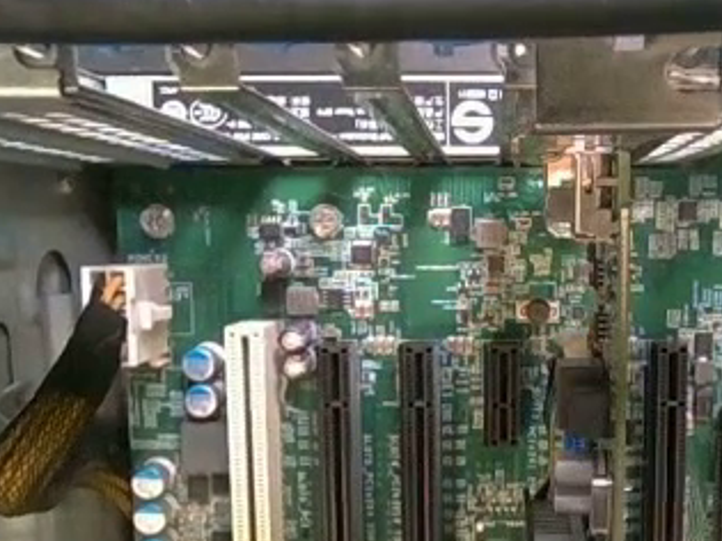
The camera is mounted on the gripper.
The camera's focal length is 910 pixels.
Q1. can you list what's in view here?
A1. there's a green circuit board with black and white expansion slots, capacitors, screws, a white connector with a sleeved cable, an upright card and metal slot brackets.

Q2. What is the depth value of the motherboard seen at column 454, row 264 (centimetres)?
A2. 22.5 cm

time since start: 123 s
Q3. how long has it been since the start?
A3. 123 seconds

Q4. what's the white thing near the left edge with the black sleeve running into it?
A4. it's a white plastic power connector with a cable bundle plugged into it.

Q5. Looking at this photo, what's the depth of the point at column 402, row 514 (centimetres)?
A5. 22.5 cm

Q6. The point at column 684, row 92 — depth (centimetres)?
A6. 11.6 cm

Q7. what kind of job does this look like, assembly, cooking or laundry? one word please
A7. assembly

